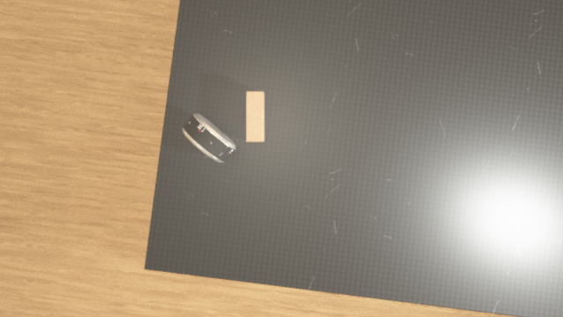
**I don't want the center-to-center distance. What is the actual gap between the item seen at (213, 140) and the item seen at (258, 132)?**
2 centimetres.

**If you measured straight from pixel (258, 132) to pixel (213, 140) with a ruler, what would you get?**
8 centimetres.

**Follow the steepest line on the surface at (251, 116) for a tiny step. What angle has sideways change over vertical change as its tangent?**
90 deg.

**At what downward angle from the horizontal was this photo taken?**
87 deg.

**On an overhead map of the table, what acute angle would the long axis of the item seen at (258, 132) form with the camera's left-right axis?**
90 deg.

